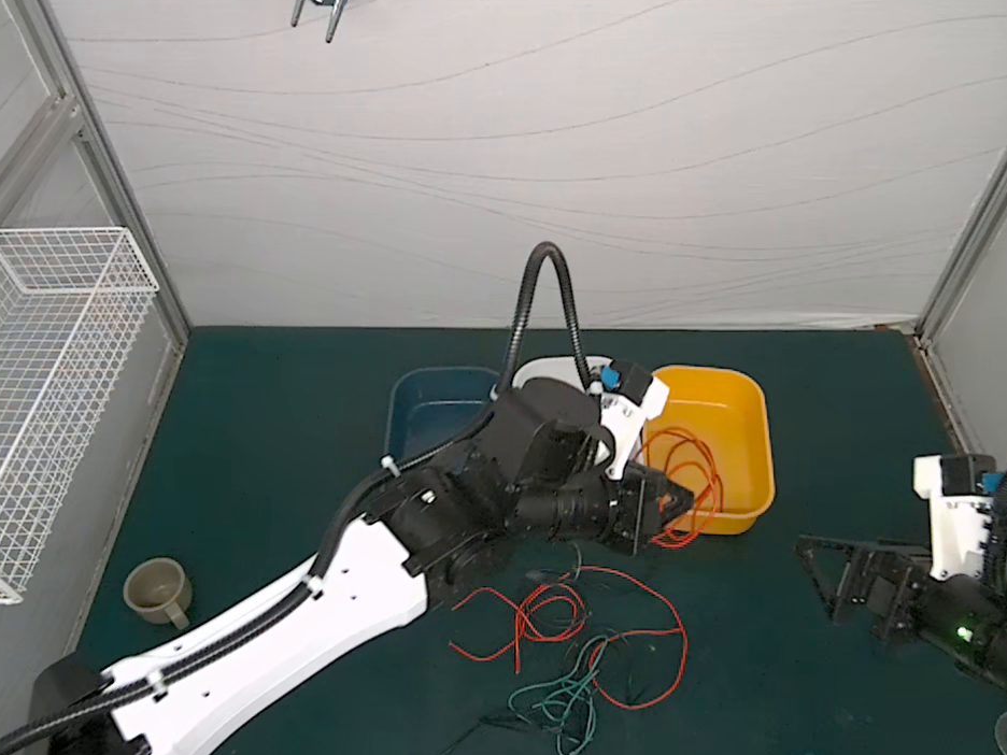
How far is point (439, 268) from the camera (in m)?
1.171
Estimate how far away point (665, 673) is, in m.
0.876
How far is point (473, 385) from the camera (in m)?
1.096
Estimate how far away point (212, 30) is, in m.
0.901
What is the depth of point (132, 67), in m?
0.936
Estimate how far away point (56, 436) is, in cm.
64.8
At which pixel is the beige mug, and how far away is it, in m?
(156, 589), 0.930 m
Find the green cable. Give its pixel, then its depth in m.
(568, 703), 0.835 m
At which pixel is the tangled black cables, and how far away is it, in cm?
(511, 714), 85.5 cm
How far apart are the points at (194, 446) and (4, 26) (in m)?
0.538
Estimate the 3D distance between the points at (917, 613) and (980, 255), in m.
0.764
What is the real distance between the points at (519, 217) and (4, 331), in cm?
63.3
